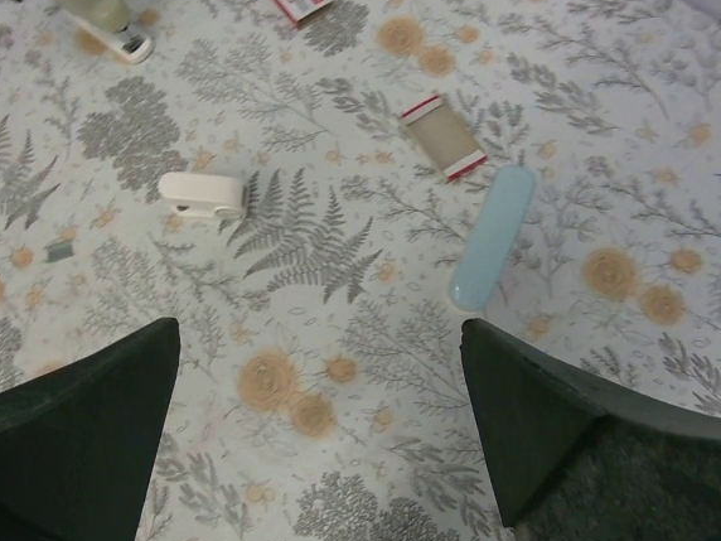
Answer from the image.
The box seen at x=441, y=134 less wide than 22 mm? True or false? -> false
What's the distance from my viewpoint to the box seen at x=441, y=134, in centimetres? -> Maybe 40.1 cm.
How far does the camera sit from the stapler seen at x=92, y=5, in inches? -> The camera is 16.0 in from the stapler seen at x=92, y=5.
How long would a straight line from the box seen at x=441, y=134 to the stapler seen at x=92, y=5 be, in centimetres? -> Roughly 30.9 cm.
